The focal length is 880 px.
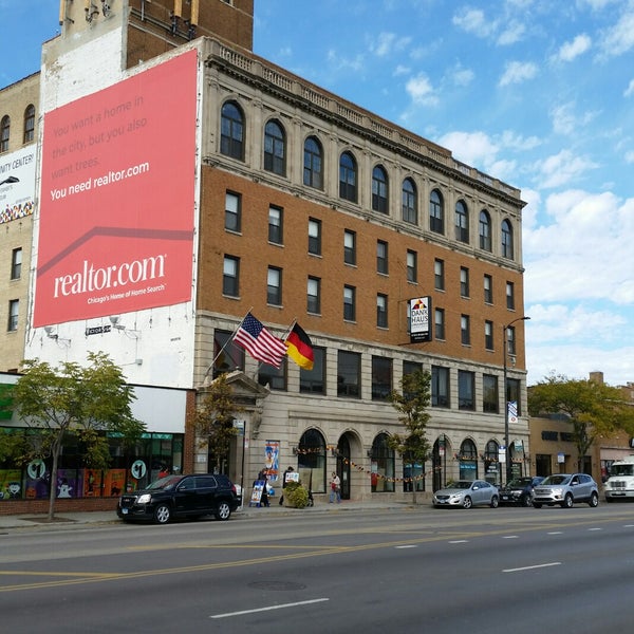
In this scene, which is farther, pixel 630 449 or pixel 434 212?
pixel 630 449

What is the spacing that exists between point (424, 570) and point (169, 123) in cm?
3246

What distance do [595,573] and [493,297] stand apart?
46.2 metres

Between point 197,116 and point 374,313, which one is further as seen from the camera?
point 374,313

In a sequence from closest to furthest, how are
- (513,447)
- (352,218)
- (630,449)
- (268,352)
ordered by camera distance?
(268,352)
(352,218)
(513,447)
(630,449)

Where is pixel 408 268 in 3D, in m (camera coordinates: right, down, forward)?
(5.64, -2.97, 54.06)

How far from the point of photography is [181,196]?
4212cm

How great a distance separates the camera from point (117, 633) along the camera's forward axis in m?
9.98

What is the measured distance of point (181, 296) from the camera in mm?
41000

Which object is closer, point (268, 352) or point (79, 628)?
point (79, 628)

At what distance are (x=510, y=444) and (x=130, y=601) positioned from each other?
51.4 m

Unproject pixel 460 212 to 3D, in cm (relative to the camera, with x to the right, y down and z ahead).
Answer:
(974, -708, 5962)

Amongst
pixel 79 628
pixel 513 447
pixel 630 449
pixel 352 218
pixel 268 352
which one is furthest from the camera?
pixel 630 449

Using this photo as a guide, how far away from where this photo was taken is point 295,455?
44.3m

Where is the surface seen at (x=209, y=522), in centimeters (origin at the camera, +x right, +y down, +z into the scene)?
(-381, 729, 3109)

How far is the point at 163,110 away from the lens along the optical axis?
145 ft

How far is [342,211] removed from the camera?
4944 cm

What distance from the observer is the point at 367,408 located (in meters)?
49.4

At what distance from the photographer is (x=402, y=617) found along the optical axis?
36.9ft

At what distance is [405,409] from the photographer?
46.8 metres

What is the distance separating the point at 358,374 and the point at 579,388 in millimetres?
26035

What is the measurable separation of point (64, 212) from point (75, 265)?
135 inches

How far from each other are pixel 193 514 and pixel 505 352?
30.9 metres
